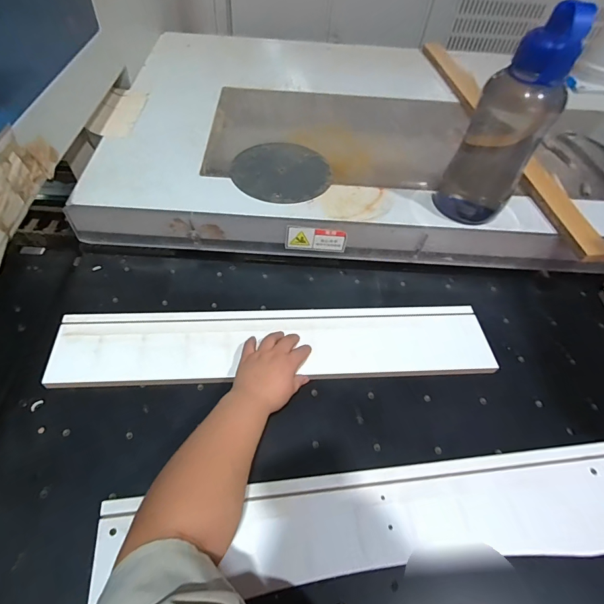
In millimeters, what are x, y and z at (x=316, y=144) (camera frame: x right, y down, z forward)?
(25, -303, 753)

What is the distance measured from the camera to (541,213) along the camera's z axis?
2.169 feet

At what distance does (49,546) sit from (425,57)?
1.246 metres

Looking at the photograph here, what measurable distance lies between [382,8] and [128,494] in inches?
92.23

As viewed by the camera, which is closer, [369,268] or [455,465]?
[455,465]

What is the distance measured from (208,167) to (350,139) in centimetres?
29.6

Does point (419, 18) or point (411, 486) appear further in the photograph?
point (419, 18)

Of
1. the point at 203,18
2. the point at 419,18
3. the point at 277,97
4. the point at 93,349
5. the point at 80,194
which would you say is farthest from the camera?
the point at 419,18

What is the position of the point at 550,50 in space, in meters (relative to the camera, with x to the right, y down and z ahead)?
(0.279, -0.282, 0.464)

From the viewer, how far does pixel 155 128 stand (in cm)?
72.0

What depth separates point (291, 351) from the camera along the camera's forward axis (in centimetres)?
51.4

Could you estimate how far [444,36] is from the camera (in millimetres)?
2022

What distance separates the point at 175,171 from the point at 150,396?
394mm

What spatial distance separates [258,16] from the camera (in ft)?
6.399

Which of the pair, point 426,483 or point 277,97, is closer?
point 426,483

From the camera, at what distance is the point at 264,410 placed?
0.441 meters

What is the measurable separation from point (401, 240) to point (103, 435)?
53.3 centimetres

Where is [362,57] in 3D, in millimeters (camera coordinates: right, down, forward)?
(153, -631, 1031)

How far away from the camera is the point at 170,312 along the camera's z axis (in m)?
0.591

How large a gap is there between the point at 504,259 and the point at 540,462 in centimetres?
33.4

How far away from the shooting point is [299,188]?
2.123 ft

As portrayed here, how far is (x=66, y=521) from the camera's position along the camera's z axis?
40.5 cm

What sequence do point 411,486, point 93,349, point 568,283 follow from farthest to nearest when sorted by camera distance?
point 568,283, point 93,349, point 411,486
